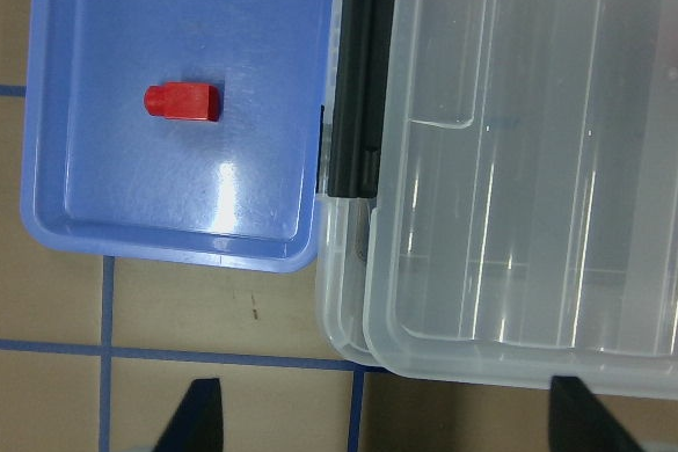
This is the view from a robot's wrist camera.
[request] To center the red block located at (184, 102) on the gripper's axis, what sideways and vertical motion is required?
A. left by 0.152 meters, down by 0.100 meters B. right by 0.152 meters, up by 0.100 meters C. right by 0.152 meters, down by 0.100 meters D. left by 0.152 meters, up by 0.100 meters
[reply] D. left by 0.152 meters, up by 0.100 meters
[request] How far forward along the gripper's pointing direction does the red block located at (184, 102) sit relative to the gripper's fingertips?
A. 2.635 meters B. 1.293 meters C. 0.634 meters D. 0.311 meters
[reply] D. 0.311 meters
